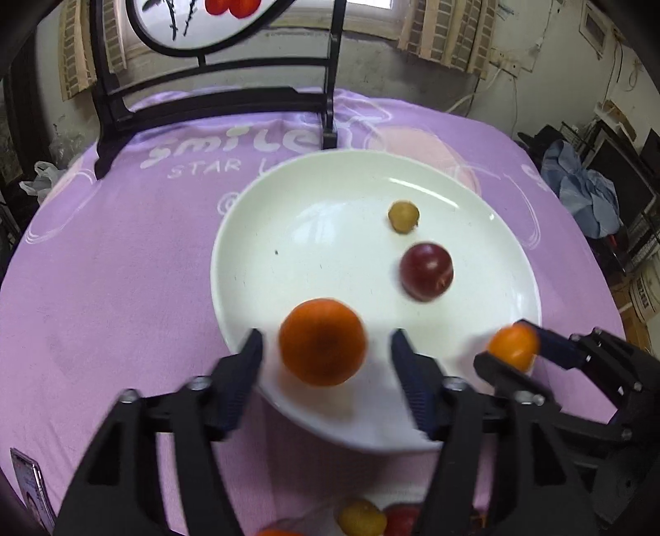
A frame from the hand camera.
Range to the surface at (177, 117)?
(A) 269 mm
(B) 146 mm
(A)
In this picture, how far from the camera is the surface at (450, 387)?
(A) 72 mm
(B) 143 mm
(A)
Range to the surface at (227, 257)?
(A) 49 mm
(B) 86 mm
(C) 152 mm
(D) 268 mm
(C)
Estimate the extra distance from the camera to the surface at (449, 81) compared with the surface at (135, 276).
(A) 321 mm
(B) 532 mm
(B)
What's the z-distance of the surface at (169, 318) from the camera?
(A) 80 mm
(B) 292 mm
(C) 153 mm
(C)
How far into the scene is the surface at (224, 353), counting from the camera?
(A) 67 mm
(B) 146 mm
(B)
